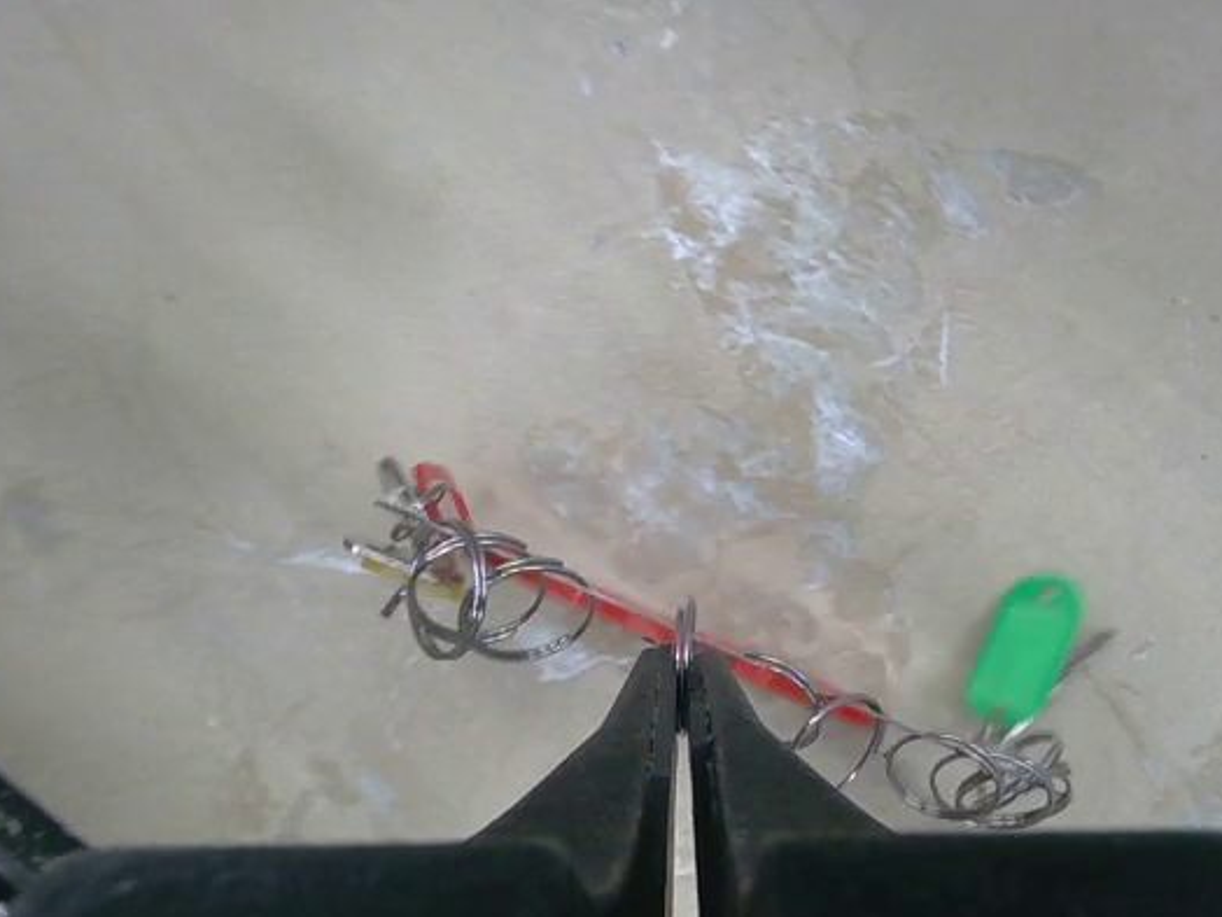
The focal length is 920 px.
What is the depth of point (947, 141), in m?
0.252
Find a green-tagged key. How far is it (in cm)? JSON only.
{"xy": [1029, 649], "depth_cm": 26.2}
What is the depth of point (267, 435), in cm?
26.6
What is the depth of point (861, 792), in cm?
26.9
